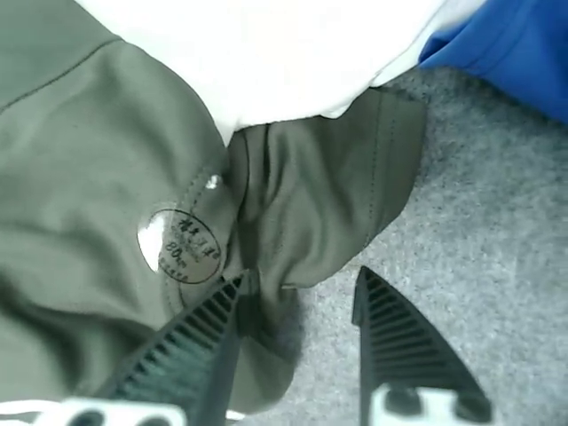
**Question:** Determine the additional camera distance of pixel x=336, y=154 over pixel x=199, y=104.
**Answer:** Pixel x=336, y=154 is farther by 2.7 centimetres.

**Question:** Estimate how far from the lens pixel x=169, y=178 is.
**Answer:** About 13.5 centimetres from the camera.

**Question:** Which is nearer in depth, pixel x=348, y=371 or the olive shirt at x=106, y=177?
**Answer:** the olive shirt at x=106, y=177

**Question:** Report the depth value at pixel x=523, y=410.
**Answer:** Its depth is about 17.7 centimetres.

